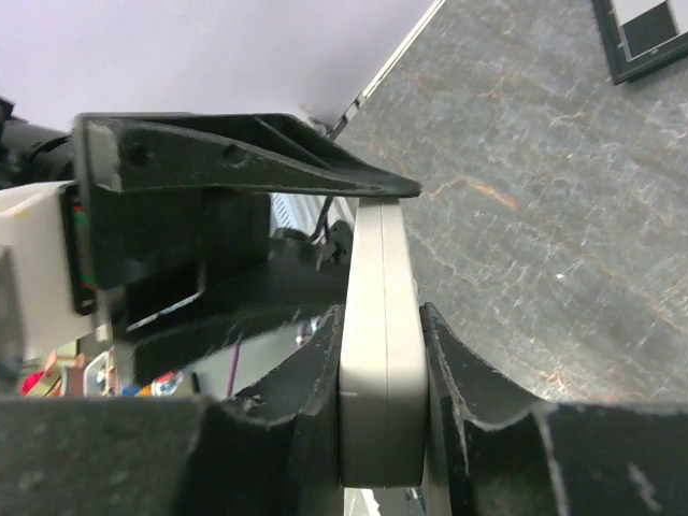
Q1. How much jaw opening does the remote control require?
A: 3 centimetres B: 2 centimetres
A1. B

